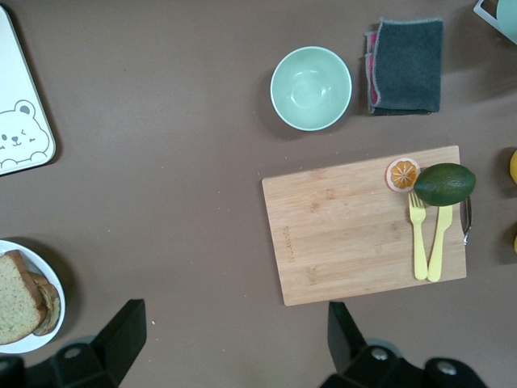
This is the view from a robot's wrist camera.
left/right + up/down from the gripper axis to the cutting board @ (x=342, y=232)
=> 15.6 cm to the right, 4.8 cm down
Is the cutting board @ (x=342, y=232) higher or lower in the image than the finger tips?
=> higher
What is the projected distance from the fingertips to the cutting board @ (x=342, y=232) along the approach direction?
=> about 37.3 cm
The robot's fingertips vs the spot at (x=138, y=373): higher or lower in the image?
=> higher
